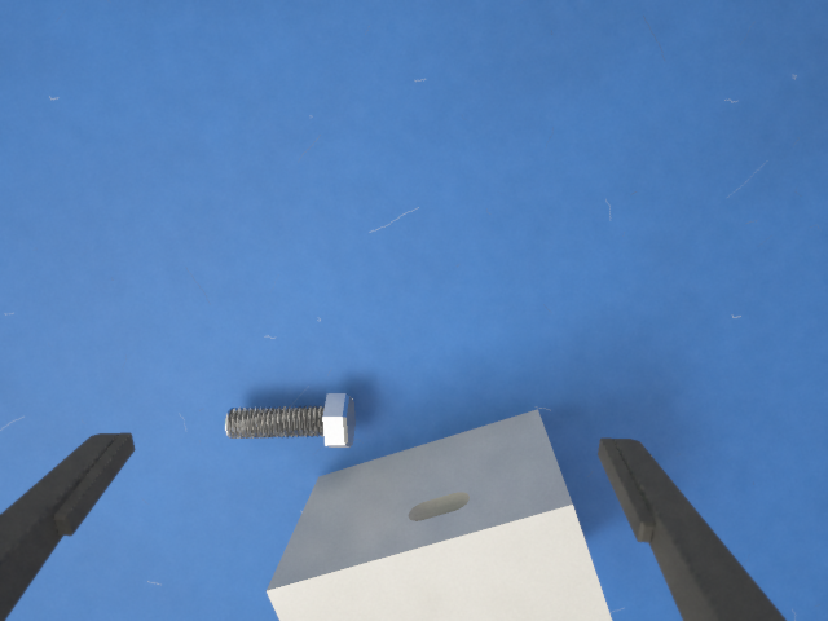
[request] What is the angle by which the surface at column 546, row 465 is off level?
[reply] 90°
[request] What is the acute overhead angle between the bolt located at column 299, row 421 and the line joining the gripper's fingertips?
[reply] 3°
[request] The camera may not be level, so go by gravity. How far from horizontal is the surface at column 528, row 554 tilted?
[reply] 0°
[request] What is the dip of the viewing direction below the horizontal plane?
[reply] 77°
